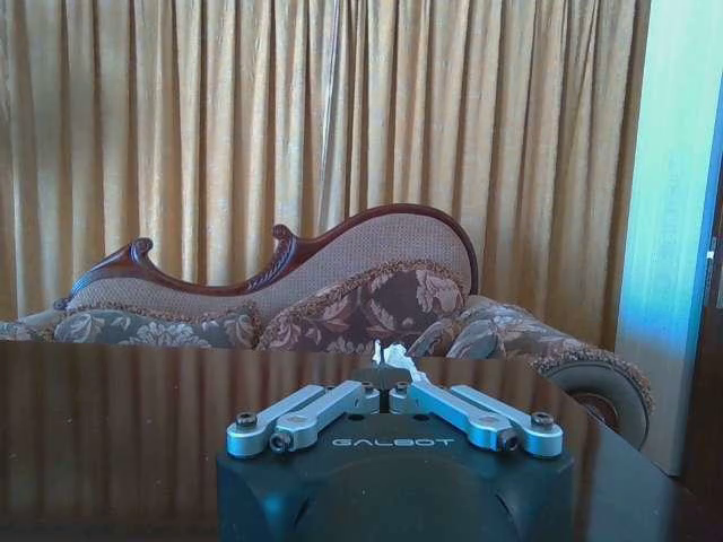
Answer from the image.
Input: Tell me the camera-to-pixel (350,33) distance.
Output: 223 cm
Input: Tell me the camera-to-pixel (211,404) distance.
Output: 45 cm
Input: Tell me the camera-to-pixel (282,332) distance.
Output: 153 cm
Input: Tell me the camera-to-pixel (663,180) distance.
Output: 176 cm
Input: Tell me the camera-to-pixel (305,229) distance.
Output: 230 cm
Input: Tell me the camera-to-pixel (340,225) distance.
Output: 183 cm
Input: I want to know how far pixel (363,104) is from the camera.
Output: 229 cm
